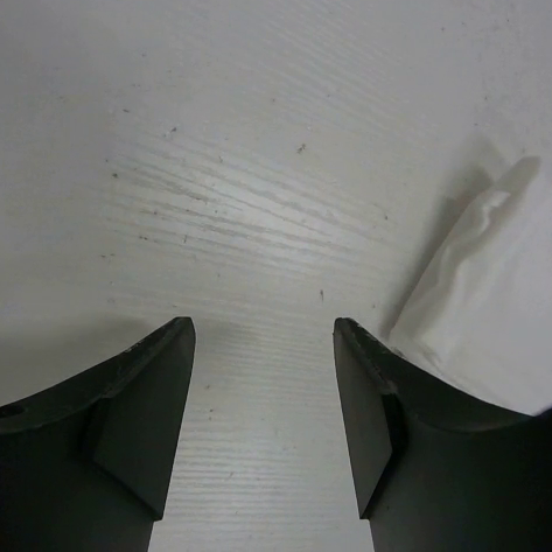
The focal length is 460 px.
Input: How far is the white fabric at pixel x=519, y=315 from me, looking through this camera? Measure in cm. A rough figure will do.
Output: 26 centimeters
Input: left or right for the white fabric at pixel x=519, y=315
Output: Right
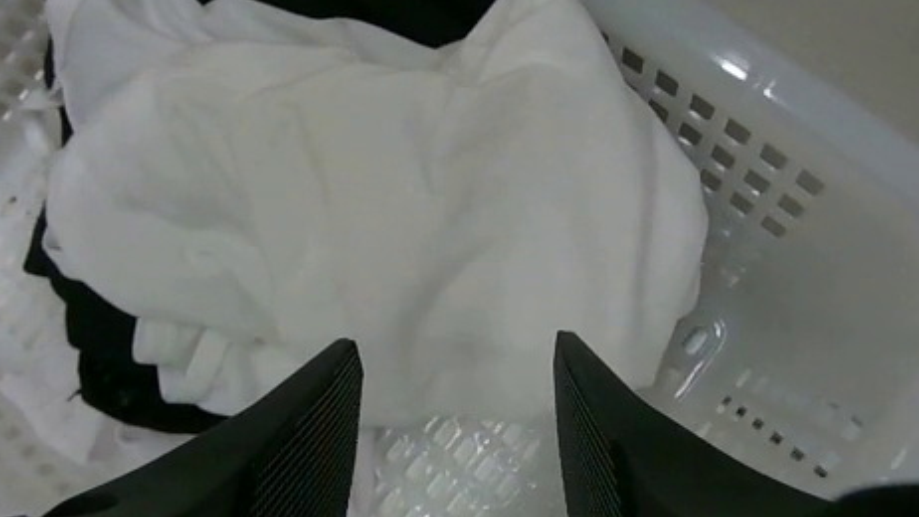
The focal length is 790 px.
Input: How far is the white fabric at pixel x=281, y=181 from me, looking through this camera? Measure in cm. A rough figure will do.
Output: 20 centimeters
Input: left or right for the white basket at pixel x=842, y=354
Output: Right
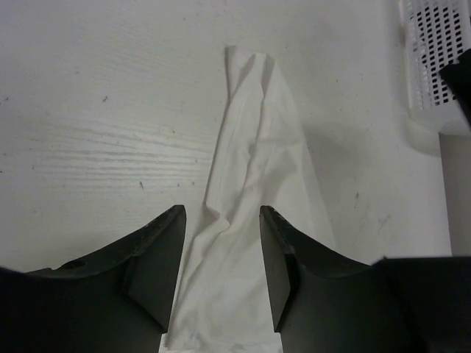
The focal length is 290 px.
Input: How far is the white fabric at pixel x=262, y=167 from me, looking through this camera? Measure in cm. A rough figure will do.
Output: 29 centimeters
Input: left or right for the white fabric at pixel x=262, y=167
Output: Right
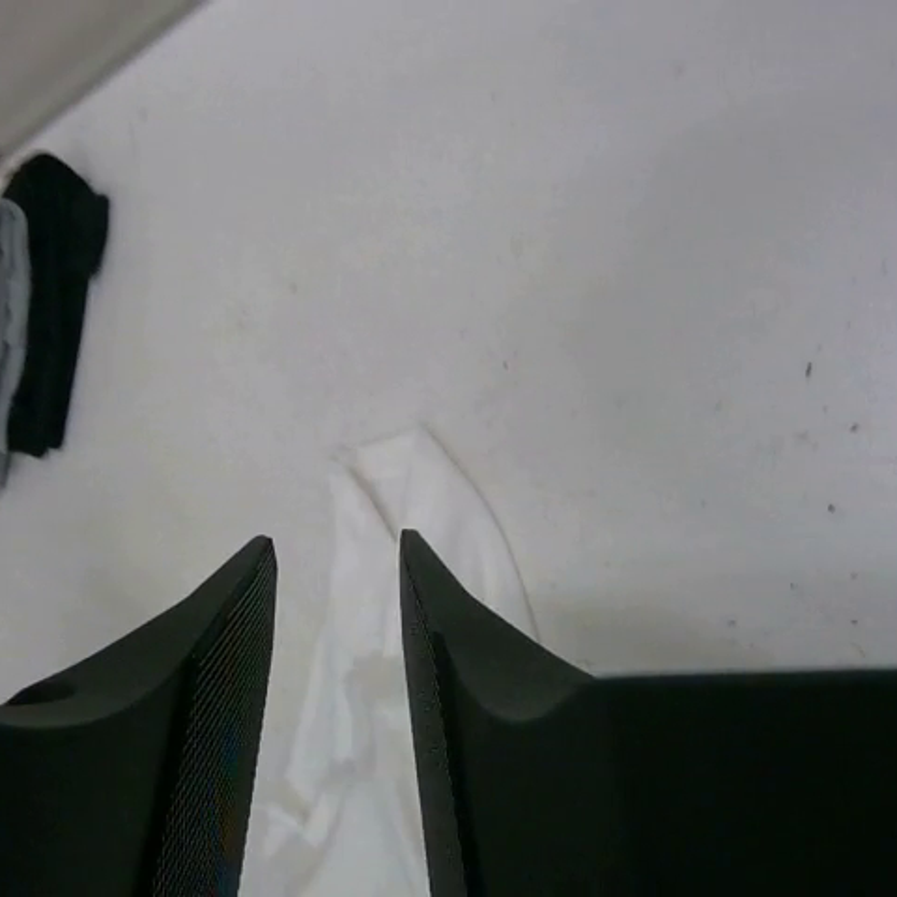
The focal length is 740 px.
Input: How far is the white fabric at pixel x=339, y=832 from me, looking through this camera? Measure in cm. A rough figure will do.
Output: 32 centimeters
